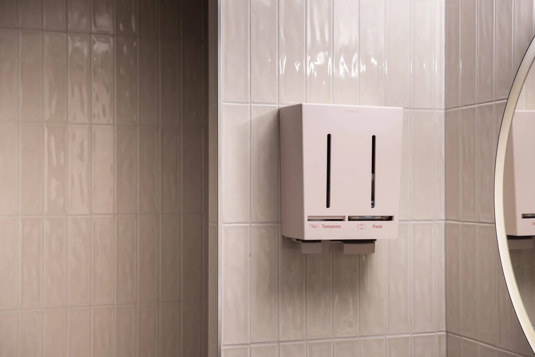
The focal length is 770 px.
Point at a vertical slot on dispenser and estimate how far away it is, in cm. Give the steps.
Position in the image: (328, 171)
Endpoints: (328, 134), (328, 207)
Apparent span = 207 - 134 = 73 px
Physical span ≈ 16.7 cm
Distance = focal length · physical span / apparent span = 770 · 16.7 / 73 = 176.2 cm
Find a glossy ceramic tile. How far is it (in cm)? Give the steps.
Position in the image: (263, 163)
Endpoints: (263, 106), (265, 220)
Apparent span = √((265 - 263)² + (220 - 106)²) = 114 px
Physical span ≈ 27.1 cm
Distance = focal length · physical span / apparent span = 770 · 27.1 / 114 = 183.0 cm
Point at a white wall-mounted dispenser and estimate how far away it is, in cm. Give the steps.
Position in the image: (340, 174)
Endpoints: (341, 105), (344, 252)
Apparent span = √((344 - 341)² + (252 - 105)²) = 147 px
Physical span ≈ 33.4 cm
Distance = focal length · physical span / apparent span = 770 · 33.4 / 147 = 175.0 cm
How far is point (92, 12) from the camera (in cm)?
223.0
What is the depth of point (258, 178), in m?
1.822
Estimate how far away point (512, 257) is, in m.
1.741
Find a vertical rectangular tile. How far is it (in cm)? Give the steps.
Position in the image: (236, 163)
Endpoints: (236, 104), (236, 221)
Apparent span = 221 - 104 = 117 px
Physical span ≈ 27.4 cm
Distance = focal length · physical span / apparent span = 770 · 27.4 / 117 = 180.3 cm
